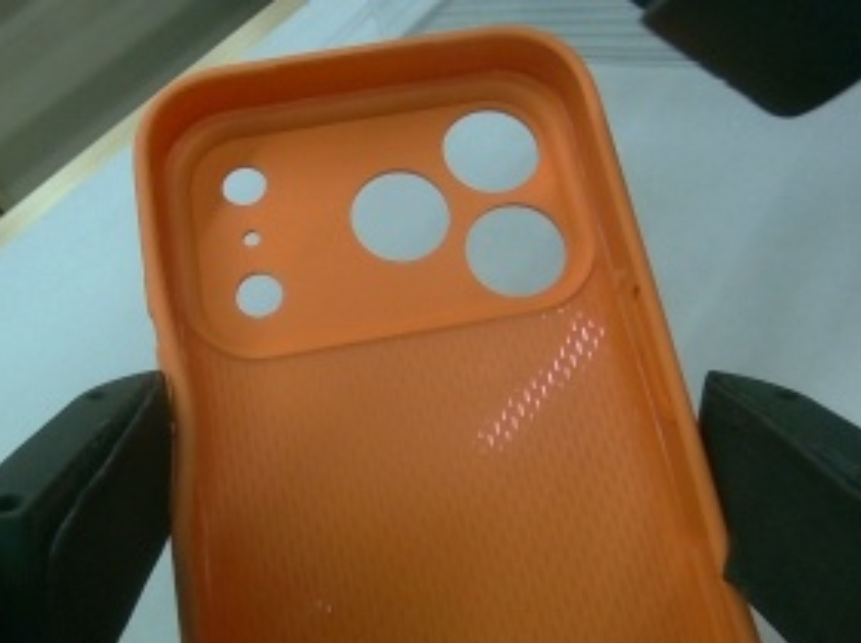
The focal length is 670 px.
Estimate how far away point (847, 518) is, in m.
0.063
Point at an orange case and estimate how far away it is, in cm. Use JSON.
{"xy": [451, 531], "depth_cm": 9.1}
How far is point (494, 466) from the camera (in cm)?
9.3
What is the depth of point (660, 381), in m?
0.090
